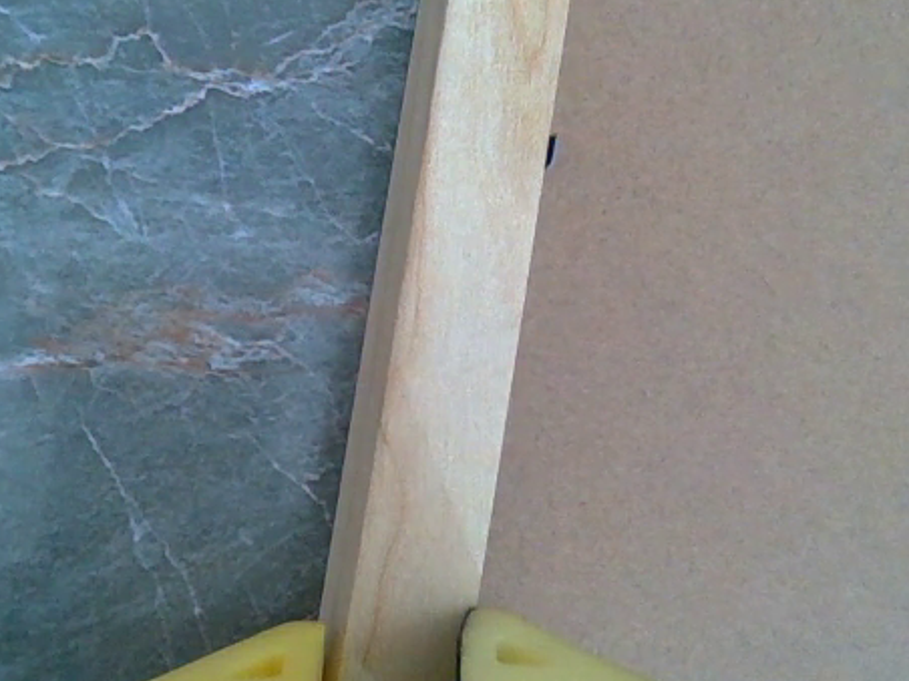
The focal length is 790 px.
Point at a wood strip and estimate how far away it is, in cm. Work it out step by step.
Location: (409, 545)
Endpoints: (365, 348), (512, 372)
Span in pixels = √((512 - 365)² + (372 - 348)²) = 149 px
Actual span ≈ 1.8 cm
Depth = focal length × actual span / span in pixels = 790 × 1.8 / 149 = 9.5 cm
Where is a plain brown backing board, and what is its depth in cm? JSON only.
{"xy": [771, 491], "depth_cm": 12.1}
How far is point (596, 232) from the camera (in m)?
0.112
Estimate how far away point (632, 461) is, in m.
0.114
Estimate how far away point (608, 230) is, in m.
0.112
